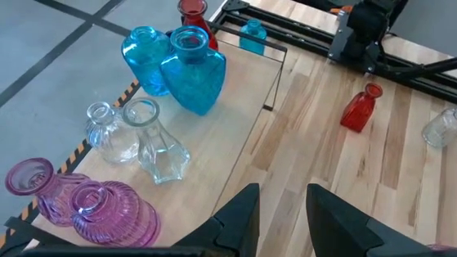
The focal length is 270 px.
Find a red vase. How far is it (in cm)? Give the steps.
Location: (357, 110)
Opposite edges: (349, 127), (372, 83)
Apparent span = sqrt((372 - 349)**2 + (127 - 83)**2) = 50 px
True span ~ 11.2 cm
Depth = focal length * true span / apparent span = 270 * 11.2 / 50 = 60.5 cm
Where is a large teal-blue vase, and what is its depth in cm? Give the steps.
Location: (194, 66)
Opposite edges: (165, 59), (223, 79)
Apparent span = sqrt((223 - 165)**2 + (79 - 59)**2) = 61 px
True span ~ 8.0 cm
Depth = focal length * true span / apparent span = 270 * 8.0 / 61 = 35.4 cm
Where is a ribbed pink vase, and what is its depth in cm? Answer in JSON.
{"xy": [116, 219], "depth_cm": 24.3}
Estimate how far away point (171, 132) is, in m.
0.399
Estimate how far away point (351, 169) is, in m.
0.567
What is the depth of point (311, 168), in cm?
55.9
